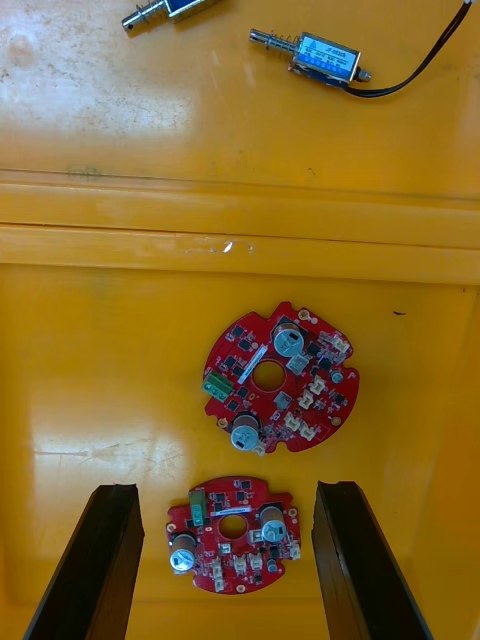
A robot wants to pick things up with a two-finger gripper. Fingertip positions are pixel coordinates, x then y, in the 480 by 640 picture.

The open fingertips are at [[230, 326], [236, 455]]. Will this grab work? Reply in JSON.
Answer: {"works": true}

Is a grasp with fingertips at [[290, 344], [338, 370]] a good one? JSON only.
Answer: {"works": false, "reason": "too_narrow"}

